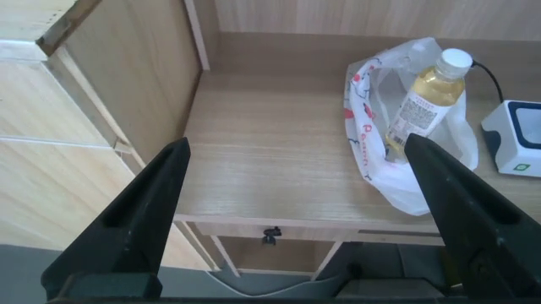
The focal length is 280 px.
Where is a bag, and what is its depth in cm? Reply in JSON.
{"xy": [380, 77], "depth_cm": 55.1}
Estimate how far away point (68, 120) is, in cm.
31.3
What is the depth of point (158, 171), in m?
0.106
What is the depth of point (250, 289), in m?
0.998
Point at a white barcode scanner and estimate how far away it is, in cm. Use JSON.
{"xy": [511, 125], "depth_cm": 43.1}
